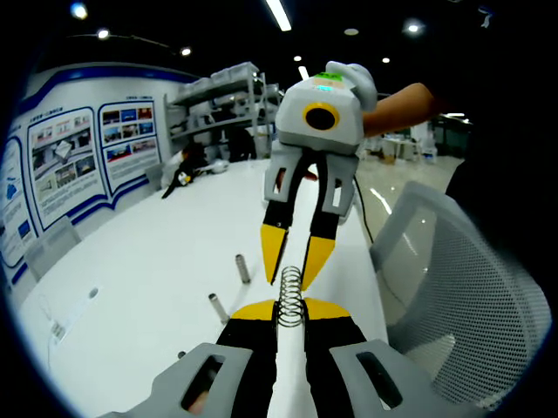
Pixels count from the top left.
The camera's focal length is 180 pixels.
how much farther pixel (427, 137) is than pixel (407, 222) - 384.6 cm
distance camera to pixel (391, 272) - 27.9 cm
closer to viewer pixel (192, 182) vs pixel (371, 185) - pixel (192, 182)
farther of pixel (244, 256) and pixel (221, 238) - pixel (221, 238)
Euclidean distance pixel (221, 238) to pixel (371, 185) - 317.6 cm
